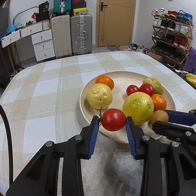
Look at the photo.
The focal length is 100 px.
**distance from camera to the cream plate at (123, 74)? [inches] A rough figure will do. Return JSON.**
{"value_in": 10}

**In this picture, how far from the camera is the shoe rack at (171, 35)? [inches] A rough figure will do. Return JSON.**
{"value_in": 46}

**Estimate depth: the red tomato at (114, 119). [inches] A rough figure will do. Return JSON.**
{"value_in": 4}

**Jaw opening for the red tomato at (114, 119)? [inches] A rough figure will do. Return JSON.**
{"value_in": 1}

